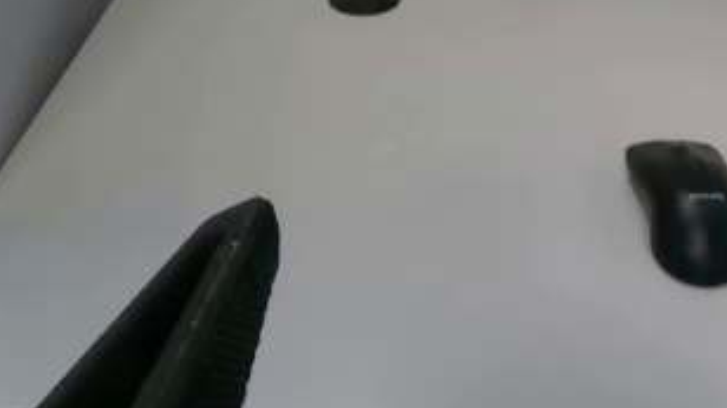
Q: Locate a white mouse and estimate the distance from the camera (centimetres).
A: This image doesn't seem to have a white mouse in it.
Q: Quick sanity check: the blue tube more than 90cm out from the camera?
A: I don't see a blue tube.
Q: Can you see a mouse?
A: yes
